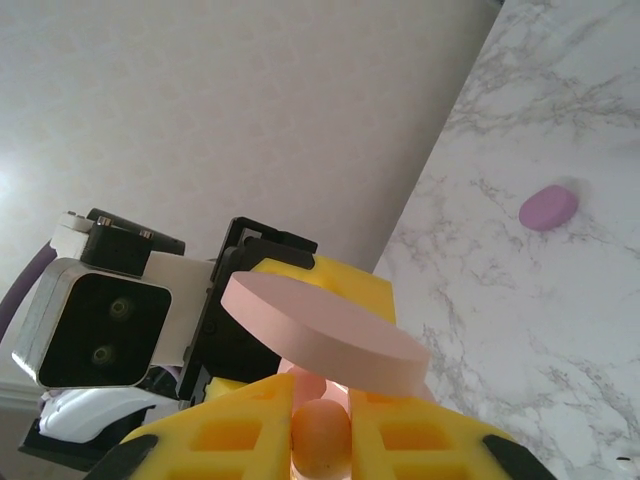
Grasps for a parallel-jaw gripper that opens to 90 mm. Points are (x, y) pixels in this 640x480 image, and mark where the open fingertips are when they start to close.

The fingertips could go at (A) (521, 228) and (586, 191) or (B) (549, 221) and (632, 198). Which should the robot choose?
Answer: A

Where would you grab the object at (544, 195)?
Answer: [[541, 186], [562, 241]]

